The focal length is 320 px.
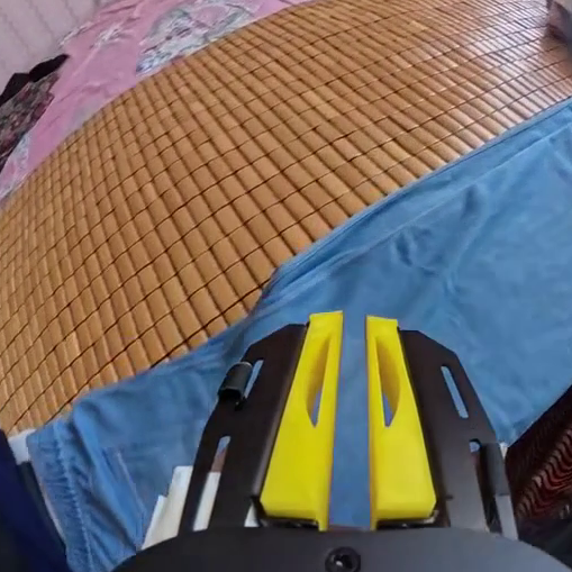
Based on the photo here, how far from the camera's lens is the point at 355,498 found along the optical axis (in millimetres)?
223

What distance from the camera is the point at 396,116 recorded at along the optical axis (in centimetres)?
37.7

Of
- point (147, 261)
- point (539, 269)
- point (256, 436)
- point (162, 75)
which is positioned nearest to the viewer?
point (256, 436)

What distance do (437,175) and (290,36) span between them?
1.382ft

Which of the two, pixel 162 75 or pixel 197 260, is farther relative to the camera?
pixel 162 75

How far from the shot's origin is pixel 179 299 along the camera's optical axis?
0.34 m

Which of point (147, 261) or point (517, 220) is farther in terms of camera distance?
point (147, 261)

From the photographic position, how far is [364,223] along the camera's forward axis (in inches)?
12.71

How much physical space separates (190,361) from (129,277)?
14.2 centimetres

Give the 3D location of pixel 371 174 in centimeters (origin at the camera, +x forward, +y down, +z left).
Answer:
(35.0, -13.2, -9.5)

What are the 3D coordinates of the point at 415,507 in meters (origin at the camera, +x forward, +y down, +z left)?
(0.052, 0.047, -0.025)

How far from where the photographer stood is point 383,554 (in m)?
0.04

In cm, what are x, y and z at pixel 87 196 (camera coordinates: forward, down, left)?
(45.4, -14.4, 32.2)

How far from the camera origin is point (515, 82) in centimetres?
36.7

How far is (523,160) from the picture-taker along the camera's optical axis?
313 millimetres

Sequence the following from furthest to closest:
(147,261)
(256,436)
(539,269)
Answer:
(147,261) > (539,269) > (256,436)

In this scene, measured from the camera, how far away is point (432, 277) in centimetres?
28.8

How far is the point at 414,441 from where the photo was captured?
67 mm

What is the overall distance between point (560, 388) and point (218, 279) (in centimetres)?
38.1

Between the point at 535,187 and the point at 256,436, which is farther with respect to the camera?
the point at 535,187

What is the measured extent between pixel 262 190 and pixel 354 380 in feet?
0.79

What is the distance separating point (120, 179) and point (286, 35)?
1.296ft

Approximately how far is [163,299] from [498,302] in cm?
35.6
